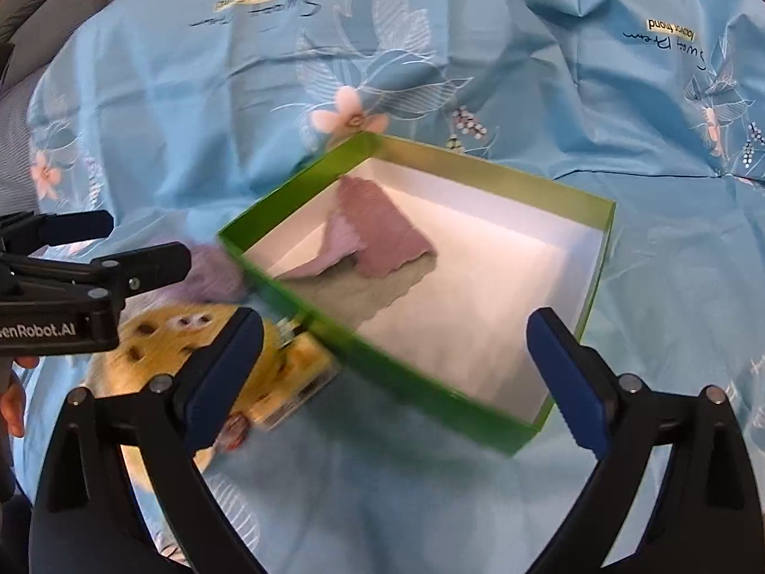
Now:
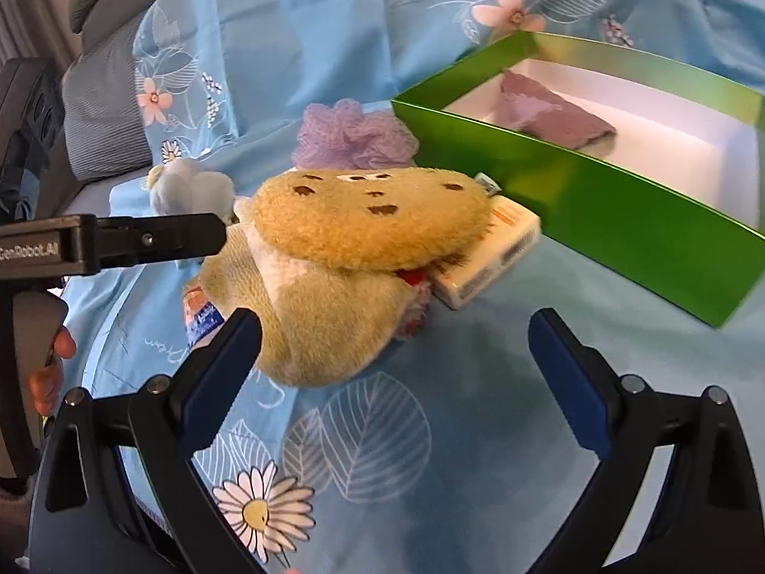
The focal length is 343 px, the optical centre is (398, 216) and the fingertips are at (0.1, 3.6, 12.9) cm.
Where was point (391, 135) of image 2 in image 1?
[219, 269]
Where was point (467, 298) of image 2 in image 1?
[273, 425]
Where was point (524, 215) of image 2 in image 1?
[320, 356]
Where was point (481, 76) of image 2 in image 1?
[314, 189]
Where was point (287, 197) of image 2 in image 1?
[124, 360]
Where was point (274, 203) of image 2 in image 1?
[115, 366]
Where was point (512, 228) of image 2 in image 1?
[308, 370]
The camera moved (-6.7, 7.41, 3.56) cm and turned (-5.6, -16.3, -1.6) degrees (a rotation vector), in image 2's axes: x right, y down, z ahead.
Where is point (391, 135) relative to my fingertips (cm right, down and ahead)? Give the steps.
Same point in image 1: (219, 269)
Lens distortion: too large to triangulate
Estimated depth ≈ 23.4 cm
Right of the camera = (x - centre x) * depth / focal length = (391 - 398) * 23.4 / 343 = -0.5 cm
Down from the camera = (y - centre y) * depth / focal length = (135 - 216) * 23.4 / 343 = -5.5 cm
From the fingertips = (right, down, depth) - fingertips = (-0.5, -5.5, 23.4) - (0.1, 3.6, 12.9) = (-0.6, -9.1, 10.5) cm
Between the fingers? no
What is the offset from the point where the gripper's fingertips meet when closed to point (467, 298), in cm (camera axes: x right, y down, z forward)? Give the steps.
Same point in image 1: (273, 425)
Lens distortion: too large to triangulate
Estimated depth ≈ 18.2 cm
Right of the camera ≈ 3.8 cm
Down from the camera ≈ 4.5 cm
From the fingertips = (right, down, depth) - fingertips = (3.8, 4.5, 18.2) - (0.1, 3.6, 12.9) = (3.7, 0.9, 5.3) cm
Between the fingers? no
